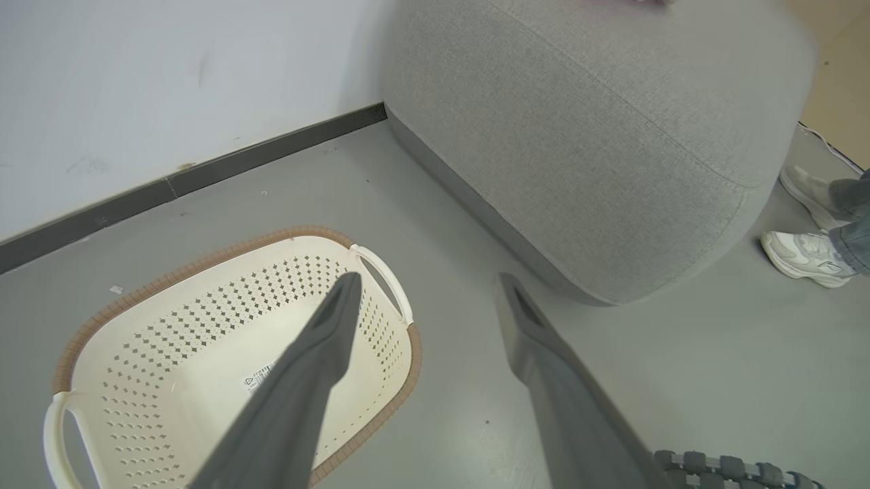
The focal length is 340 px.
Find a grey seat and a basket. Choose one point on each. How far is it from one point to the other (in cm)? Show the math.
Grey seat: pixel (596, 114), depth: about 36.4 cm
Basket: pixel (167, 358), depth: about 37.6 cm
Gap across the image: about 55.6 cm
Depth gap = 37.6 - 36.4 = 1.2 cm
Total distance = sqrt(gap across the image^2 + depth gap^2) = sqrt(55.6^2 + 1.2^2) = 55.6 cm
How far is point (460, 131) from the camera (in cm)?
49.8
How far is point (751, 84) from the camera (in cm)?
37.8
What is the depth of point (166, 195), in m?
0.525
